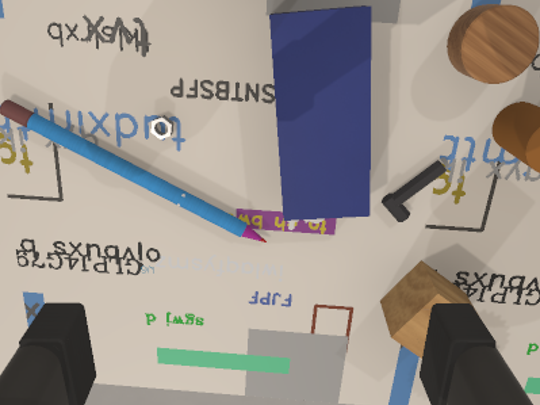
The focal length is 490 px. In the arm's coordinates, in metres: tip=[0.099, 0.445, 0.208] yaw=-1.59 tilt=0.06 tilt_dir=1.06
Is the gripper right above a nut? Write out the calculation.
Nut: at (157, 132)
Going straight down, the gripper lands at: (273, 173)
Gap right in the picture ≈ -0.057 m
Gap up in the picture ≈ 0.021 m
Picture right, in the arm's axes = (cos(yaw), sin(yaw)) = (cos(-1.59), sin(-1.59)) = (-0.019, -1.000)
Picture up, in the arm's axes = (-sin(yaw), cos(yaw)) = (1.000, -0.019)
Move = gap right * picture right + gap up * picture up = -0.057 * (-0.019, -1.000) + 0.021 * (1.000, -0.019) = (0.022, 0.057) m
Goal = tip + move = (0.099, 0.445) + (0.022, 0.057) = (0.121, 0.502) m
Distance to move = sqrt(0.022^2 + 0.057^2) = 0.061 m
Lined up (within 0.02 m)? 0.061 >= 0.02, so no
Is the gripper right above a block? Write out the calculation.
Block: at (324, 111)
Going straight down, the gripper lands at: (273, 173)
Gap right in the picture ≈ 0.021 m
Gap up in the picture ≈ 0.036 m
Picture right, in the arm's axes = (cos(yaw), sin(yaw)) = (cos(-1.59), sin(-1.59)) = (-0.019, -1.000)
Picture up, in the arm's axes = (-sin(yaw), cos(yaw)) = (1.000, -0.019)
Move = gap right * picture right + gap up * picture up = 0.021 * (-0.019, -1.000) + 0.036 * (1.000, -0.019) = (0.036, -0.022) m
Goal = tip + move = (0.099, 0.445) + (0.036, -0.022) = (0.135, 0.423) m
Distance to move = sqrt(0.036^2 + (-0.022)^2) = 0.042 m
Lined up (within 0.02 m)? 0.042 >= 0.02, so no
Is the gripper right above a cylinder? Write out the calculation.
Cylinder: at (493, 42)
Going straight down, the gripper lands at: (273, 173)
Gap right in the picture ≈ 0.089 m
Gap up in the picture ≈ 0.065 m
Picture right, in the arm's axes = (cos(yaw), sin(yaw)) = (cos(-1.59), sin(-1.59)) = (-0.019, -1.000)
Picture up, in the arm's axes = (-sin(yaw), cos(yaw)) = (1.000, -0.019)
Move = gap right * picture right + gap up * picture up = 0.089 * (-0.019, -1.000) + 0.065 * (1.000, -0.019) = (0.063, -0.090) m
Goal = tip + move = (0.099, 0.445) + (0.063, -0.090) = (0.162, 0.355) m
Distance to move = sqrt(0.063^2 + (-0.090)^2) = 0.110 m
Lined up (within 0.02 m)? 0.110 >= 0.02, so no
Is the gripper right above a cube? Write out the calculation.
Cube: at (416, 305)
Going straight down, the gripper lands at: (273, 173)
Gap right in the picture ≈ 0.072 m
Gap up in the picture ≈ -0.058 m
Picture right, in the arm's axes = (cos(yaw), sin(yaw)) = (cos(-1.59), sin(-1.59)) = (-0.019, -1.000)
Picture up, in the arm's axes = (-sin(yaw), cos(yaw)) = (1.000, -0.019)
Move = gap right * picture right + gap up * picture up = 0.072 * (-0.019, -1.000) + (-0.058) * (1.000, -0.019) = (-0.059, -0.071) m
Goal = tip + move = (0.099, 0.445) + (-0.059, -0.071) = (0.040, 0.374) m
Distance to move = sqrt((-0.059)^2 + (-0.071)^2) = 0.092 m
Lined up (within 0.02 m)? 0.092 >= 0.02, so no
